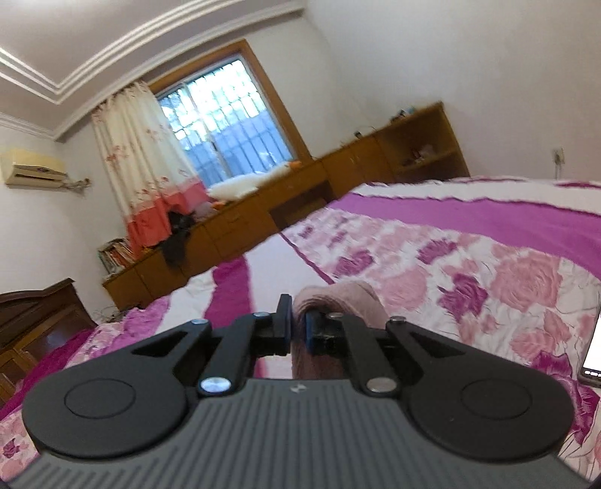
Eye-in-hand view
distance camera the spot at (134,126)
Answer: 226.8 centimeters.
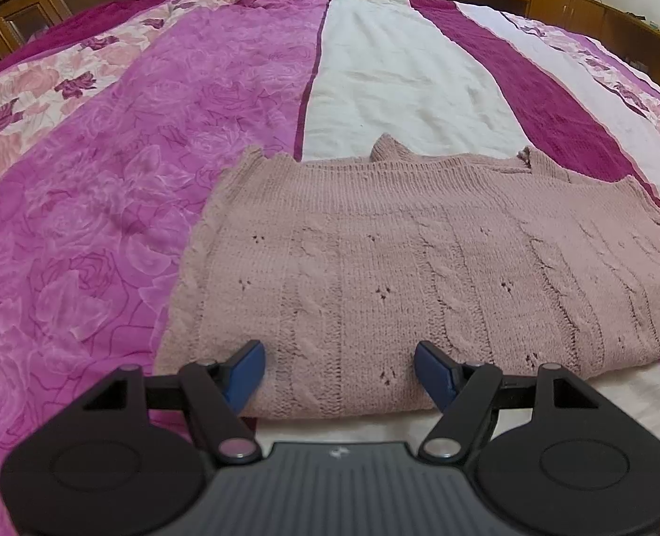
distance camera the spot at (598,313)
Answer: 16.5 centimeters.
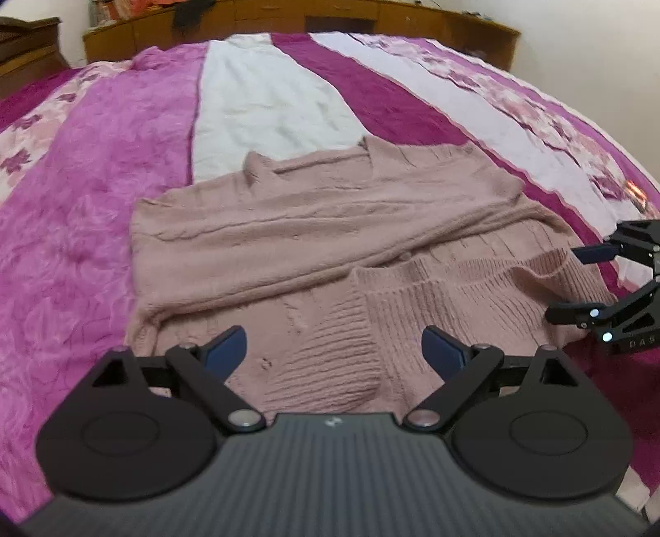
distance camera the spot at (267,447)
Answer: 5.0 centimeters.
